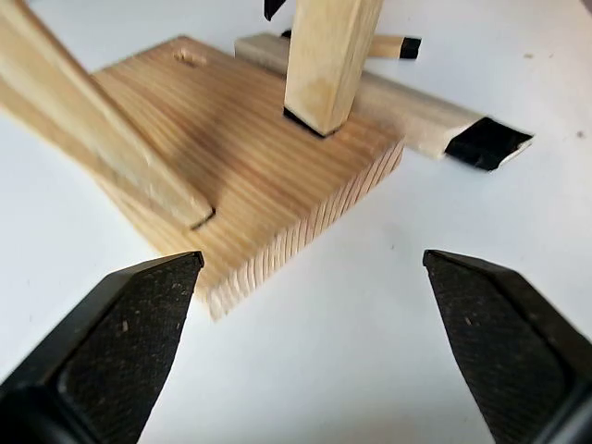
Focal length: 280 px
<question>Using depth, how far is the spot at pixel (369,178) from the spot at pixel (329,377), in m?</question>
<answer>Approximately 0.111 metres.</answer>
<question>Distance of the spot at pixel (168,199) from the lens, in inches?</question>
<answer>Approximately 5.2 inches.</answer>
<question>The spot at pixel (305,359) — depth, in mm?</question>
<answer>Approximately 118 millimetres.</answer>
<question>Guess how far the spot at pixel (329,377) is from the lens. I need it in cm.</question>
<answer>Approximately 11.4 centimetres.</answer>
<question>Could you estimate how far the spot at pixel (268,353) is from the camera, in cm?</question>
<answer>Approximately 12.1 centimetres.</answer>
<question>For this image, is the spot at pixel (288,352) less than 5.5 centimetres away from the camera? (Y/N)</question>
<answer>N.</answer>
